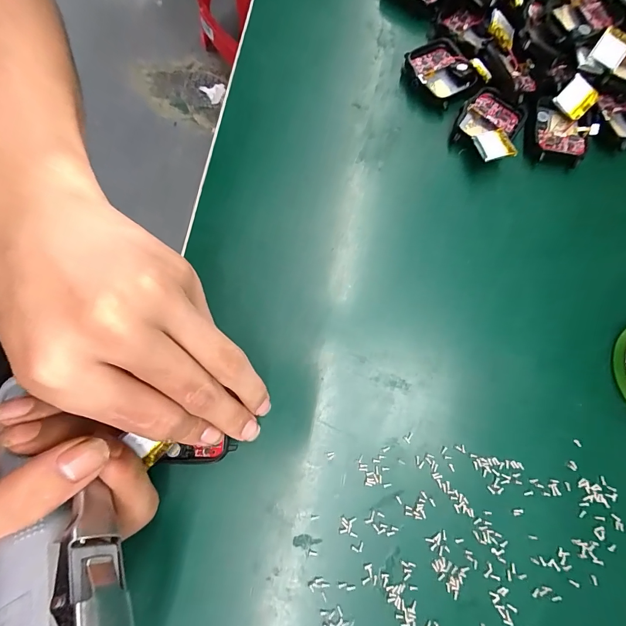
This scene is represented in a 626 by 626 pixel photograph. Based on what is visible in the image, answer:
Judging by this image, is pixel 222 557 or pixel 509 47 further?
pixel 509 47

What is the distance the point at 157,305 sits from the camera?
12.6 cm

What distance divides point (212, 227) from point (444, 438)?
0.18 metres

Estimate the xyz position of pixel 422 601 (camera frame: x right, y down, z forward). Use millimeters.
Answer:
(55, 145, 174)

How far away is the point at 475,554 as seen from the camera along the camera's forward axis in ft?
0.59

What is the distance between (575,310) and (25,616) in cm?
28.3

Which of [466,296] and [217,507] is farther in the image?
[466,296]

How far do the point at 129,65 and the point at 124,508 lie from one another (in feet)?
4.11

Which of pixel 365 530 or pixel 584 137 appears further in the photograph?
pixel 584 137

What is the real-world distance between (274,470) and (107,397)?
0.10 m

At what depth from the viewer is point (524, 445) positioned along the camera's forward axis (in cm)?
19.2

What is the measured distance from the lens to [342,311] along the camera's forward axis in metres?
0.20

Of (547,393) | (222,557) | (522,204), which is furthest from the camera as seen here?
(522,204)

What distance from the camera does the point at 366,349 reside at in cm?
19.7

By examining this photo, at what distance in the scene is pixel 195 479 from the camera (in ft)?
0.60

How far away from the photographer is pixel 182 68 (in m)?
1.04

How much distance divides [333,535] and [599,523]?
0.466 ft

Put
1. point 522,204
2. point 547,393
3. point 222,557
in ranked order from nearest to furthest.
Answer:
point 222,557, point 547,393, point 522,204

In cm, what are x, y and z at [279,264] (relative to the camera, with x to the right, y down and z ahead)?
(-2.0, -2.9, 21.0)

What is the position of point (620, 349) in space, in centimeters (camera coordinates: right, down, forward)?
(18.0, 2.1, 20.2)

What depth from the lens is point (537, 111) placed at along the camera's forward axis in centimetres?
22.6

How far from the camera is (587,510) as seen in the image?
18.5 centimetres

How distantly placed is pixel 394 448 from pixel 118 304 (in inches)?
6.02
